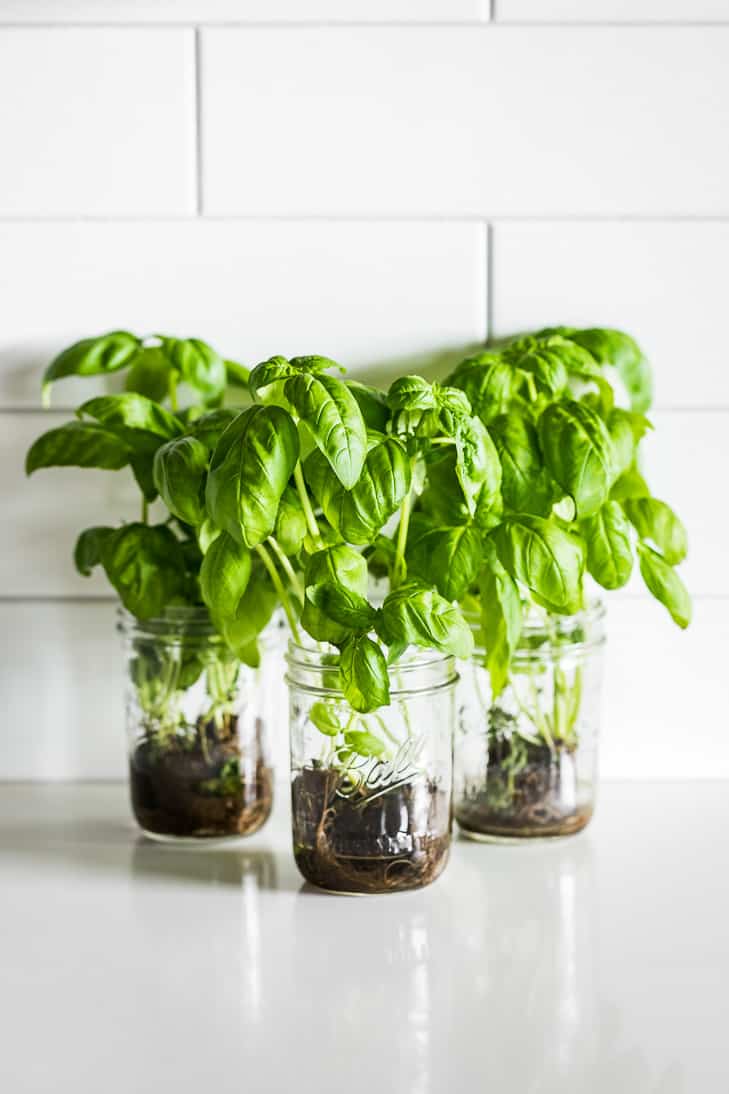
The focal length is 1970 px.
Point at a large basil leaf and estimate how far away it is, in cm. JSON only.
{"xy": [499, 620], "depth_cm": 97.9}
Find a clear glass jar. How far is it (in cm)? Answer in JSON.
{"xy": [370, 775], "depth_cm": 97.1}
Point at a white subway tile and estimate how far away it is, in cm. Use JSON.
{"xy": [666, 694], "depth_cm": 116.1}
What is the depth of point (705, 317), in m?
1.127
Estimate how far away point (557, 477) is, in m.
0.971
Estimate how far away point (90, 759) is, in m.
1.172
